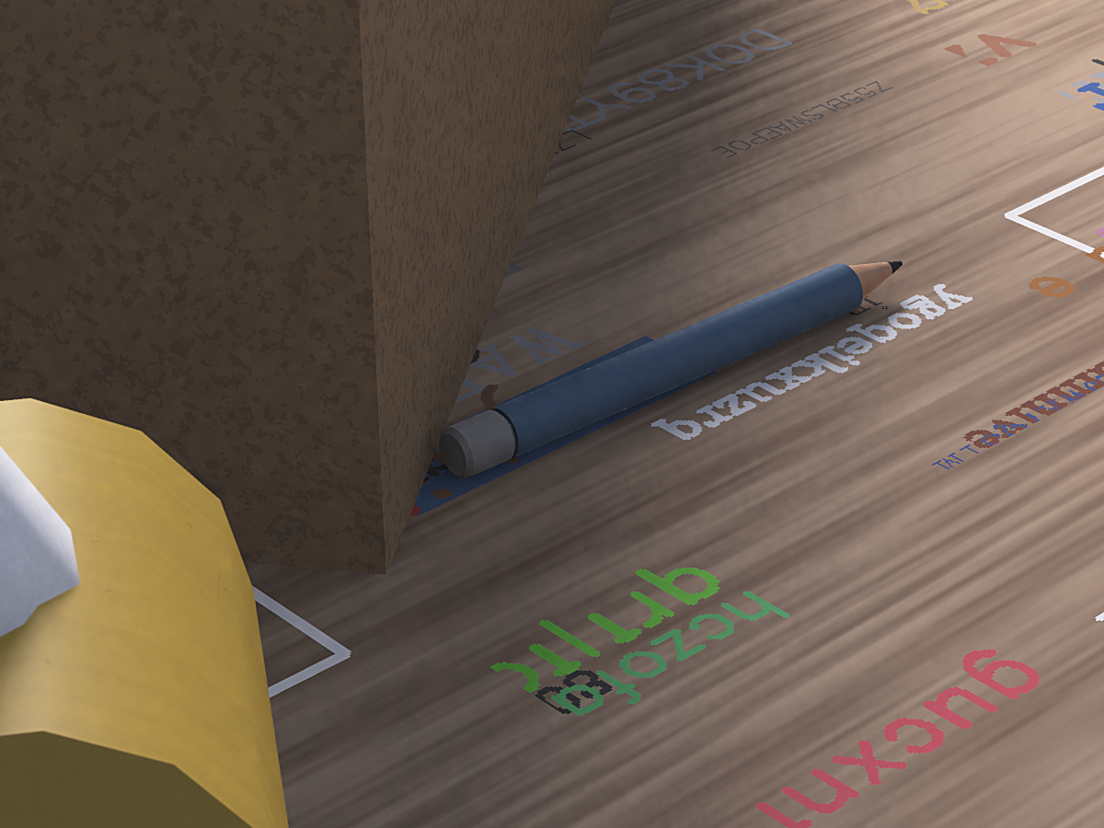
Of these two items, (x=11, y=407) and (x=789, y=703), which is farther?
(x=789, y=703)

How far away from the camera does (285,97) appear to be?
492 mm

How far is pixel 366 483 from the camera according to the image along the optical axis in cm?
52.7

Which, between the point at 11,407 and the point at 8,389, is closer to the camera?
the point at 11,407

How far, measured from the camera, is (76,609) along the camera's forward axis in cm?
28.6

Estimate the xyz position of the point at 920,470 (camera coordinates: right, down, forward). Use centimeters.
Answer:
(6.8, 1.0, 56.3)

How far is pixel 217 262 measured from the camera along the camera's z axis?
1.672 feet

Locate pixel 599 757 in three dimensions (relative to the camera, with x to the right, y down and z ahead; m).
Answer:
(0.008, 0.055, 0.489)

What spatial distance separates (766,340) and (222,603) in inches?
11.90

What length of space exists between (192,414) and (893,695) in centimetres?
12.9

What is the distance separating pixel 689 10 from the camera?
751mm

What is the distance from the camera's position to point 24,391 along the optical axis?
0.53 m

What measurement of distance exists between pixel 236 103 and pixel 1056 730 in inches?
6.57

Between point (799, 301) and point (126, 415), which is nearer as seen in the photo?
point (126, 415)

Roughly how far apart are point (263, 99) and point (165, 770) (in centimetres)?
23.7

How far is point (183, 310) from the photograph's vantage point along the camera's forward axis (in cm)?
51.5

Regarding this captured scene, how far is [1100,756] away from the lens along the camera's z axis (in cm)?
48.8
